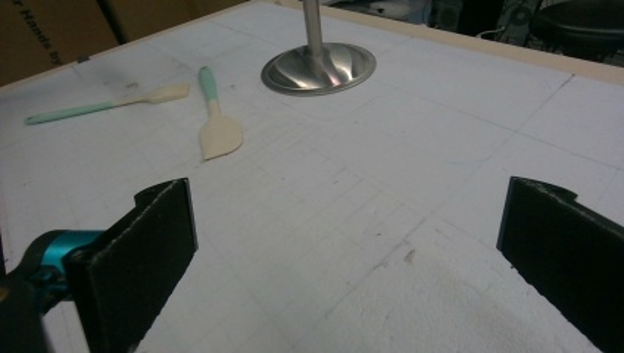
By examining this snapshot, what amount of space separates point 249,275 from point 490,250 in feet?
0.49

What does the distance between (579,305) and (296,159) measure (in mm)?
232

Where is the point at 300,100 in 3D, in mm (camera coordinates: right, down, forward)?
(-12, -84, 356)

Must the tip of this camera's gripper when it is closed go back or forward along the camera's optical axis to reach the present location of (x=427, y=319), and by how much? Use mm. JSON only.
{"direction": "forward", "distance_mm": 58}

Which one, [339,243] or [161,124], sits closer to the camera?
[339,243]

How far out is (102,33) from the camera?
1586mm

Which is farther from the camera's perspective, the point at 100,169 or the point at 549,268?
the point at 100,169

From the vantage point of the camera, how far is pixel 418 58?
1.303 feet

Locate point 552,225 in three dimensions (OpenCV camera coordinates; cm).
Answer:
(5.0, 1.0, 6.7)

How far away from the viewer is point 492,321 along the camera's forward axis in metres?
0.17

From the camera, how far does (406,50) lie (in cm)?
41.8

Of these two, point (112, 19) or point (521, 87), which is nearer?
point (521, 87)

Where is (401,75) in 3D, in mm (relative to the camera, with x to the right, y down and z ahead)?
(103, -116, 370)

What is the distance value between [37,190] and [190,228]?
0.30 metres

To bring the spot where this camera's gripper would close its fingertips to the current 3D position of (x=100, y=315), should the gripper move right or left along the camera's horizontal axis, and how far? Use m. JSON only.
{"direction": "left", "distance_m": 0.046}

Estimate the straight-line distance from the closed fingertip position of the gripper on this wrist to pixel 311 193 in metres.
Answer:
0.14

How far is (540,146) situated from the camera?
10.11 inches

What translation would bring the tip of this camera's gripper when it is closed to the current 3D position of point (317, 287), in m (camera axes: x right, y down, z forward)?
(-0.006, 0.061, 0.080)

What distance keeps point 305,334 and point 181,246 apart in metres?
0.12

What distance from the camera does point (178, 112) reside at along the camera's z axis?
370 millimetres

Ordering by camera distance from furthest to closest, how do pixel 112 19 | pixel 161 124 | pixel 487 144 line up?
pixel 112 19 → pixel 161 124 → pixel 487 144

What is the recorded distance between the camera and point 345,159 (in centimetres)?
27.4

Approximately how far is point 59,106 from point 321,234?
0.42 meters

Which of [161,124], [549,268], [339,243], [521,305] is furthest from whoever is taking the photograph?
[161,124]

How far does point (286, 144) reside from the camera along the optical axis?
0.30 meters

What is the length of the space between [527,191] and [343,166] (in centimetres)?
19.7

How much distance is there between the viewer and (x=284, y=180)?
10.43 inches
